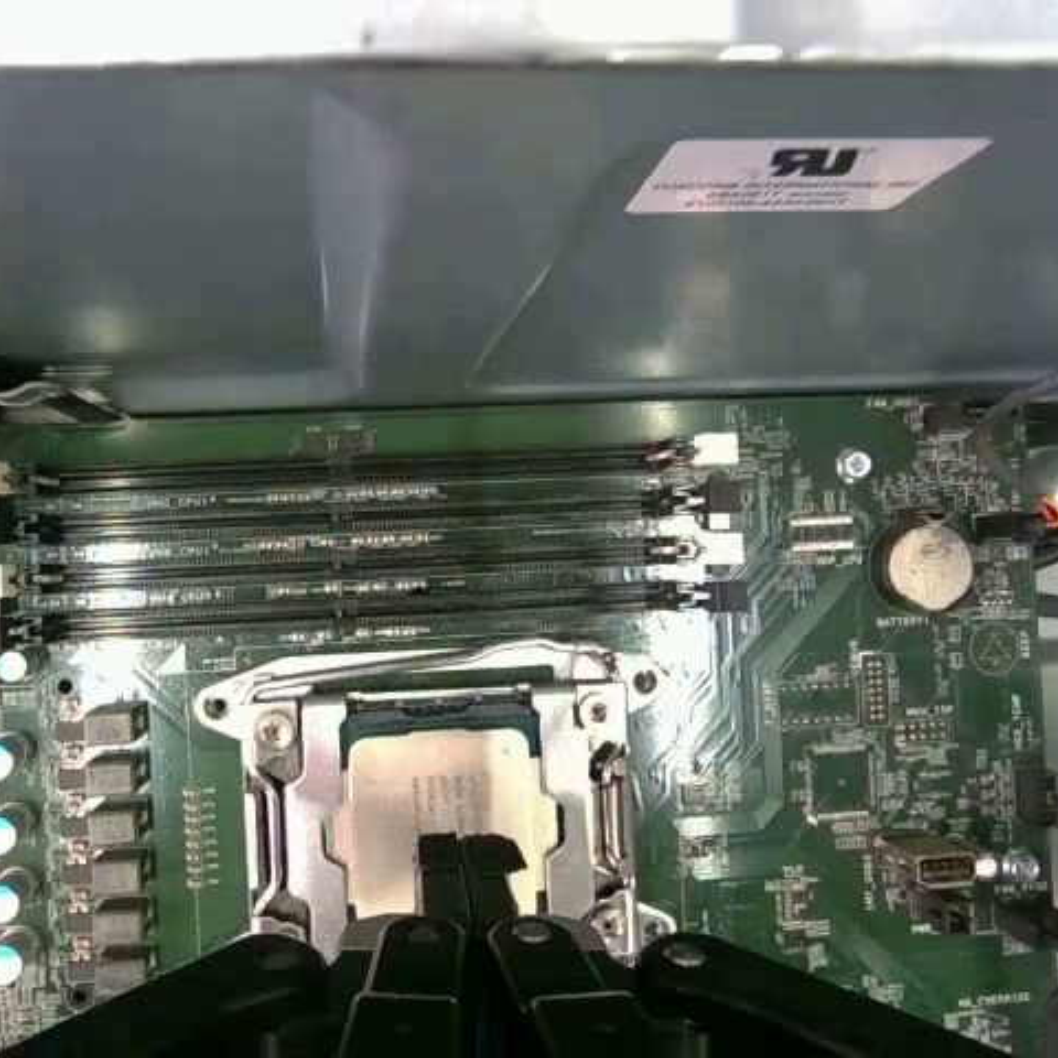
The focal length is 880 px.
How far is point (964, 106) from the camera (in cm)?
7.3
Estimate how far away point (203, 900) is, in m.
0.187
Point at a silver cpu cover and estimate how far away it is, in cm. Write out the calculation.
Position in the image: (497, 739)
Endpoints: (247, 817), (632, 795)
Apparent span = √((632 - 247)² + (817 - 795)²) = 386 px
Real span ≈ 8.3 cm
Depth = focal length × real span / apparent span = 880 × 8.3 / 386 = 18.9 cm
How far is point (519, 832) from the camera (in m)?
0.184
